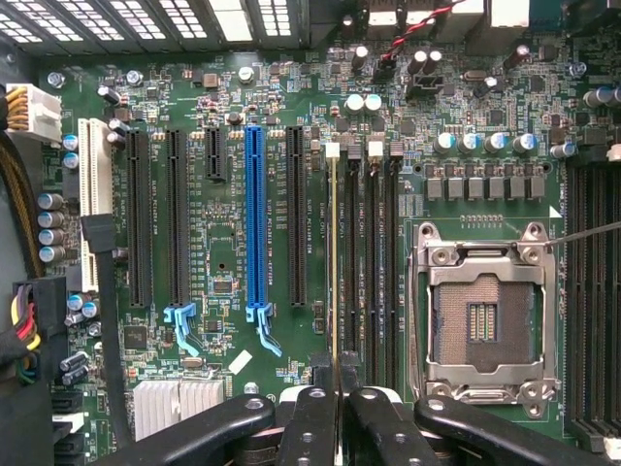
dist point [550, 411] to the ram at [334, 261] = 14cm
the empty socket at [483, 319] z distance from camera = 20cm
distance camera to the ram at [334, 261] = 19cm
distance point [292, 324] to the empty socket at [483, 319] = 10cm
range point [466, 295] to point [185, 41] = 19cm
3D dist point [326, 123] to point [217, 304] = 11cm
